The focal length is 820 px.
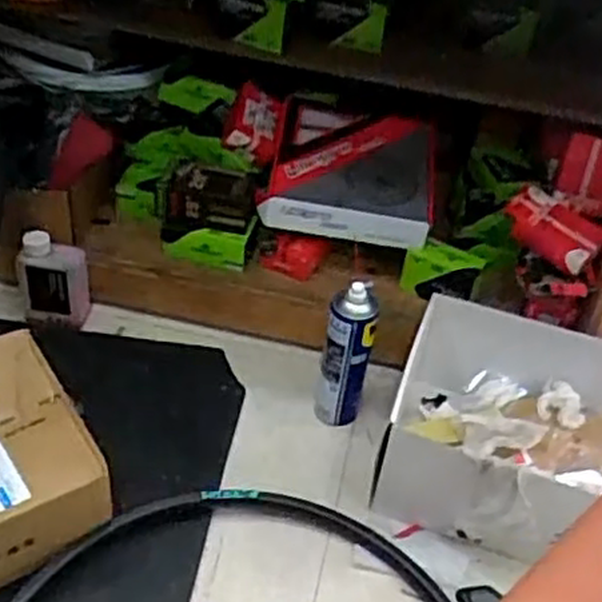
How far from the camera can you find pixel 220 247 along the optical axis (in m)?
1.243

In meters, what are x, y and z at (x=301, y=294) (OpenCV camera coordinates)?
(0.001, -0.011, 1.280)

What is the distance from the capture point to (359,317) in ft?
3.505

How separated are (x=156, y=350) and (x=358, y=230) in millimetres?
361

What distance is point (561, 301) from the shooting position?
3.907 feet

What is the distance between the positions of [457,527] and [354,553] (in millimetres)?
136

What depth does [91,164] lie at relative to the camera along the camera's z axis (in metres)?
1.262

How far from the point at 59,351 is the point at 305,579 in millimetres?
511

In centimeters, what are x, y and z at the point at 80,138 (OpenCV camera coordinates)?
(-32.3, -24.0, 122.6)

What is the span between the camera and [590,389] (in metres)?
1.233

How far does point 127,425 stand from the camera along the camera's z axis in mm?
1196

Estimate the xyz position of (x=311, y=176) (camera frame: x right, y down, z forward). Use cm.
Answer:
(1.7, -19.4, 127.5)

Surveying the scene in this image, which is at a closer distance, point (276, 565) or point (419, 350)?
point (276, 565)

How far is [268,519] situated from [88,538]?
8.50 inches

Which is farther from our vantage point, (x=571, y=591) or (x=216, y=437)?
(x=216, y=437)

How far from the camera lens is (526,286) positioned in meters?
1.183

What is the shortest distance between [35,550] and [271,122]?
0.708 meters

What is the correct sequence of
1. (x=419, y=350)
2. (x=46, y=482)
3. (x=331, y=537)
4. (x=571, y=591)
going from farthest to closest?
(x=419, y=350)
(x=331, y=537)
(x=46, y=482)
(x=571, y=591)

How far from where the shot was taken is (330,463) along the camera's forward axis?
3.927ft

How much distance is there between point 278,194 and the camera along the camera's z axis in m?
1.227

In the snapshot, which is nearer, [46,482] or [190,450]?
[46,482]

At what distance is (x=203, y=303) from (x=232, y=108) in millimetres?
307

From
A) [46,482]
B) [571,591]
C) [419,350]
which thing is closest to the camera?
[571,591]
